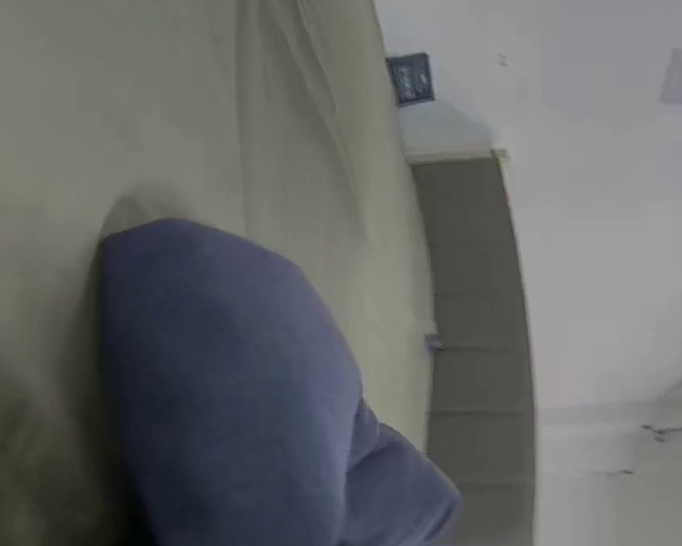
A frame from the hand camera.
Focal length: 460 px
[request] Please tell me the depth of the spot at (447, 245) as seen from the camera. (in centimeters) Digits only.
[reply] 126.7
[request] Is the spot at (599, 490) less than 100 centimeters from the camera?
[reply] No
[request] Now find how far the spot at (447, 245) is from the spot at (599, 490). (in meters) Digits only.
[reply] 2.578
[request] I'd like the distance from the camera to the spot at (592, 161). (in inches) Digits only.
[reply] 59.0
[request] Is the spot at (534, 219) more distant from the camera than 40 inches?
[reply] Yes
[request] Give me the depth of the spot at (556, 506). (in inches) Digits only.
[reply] 104.9
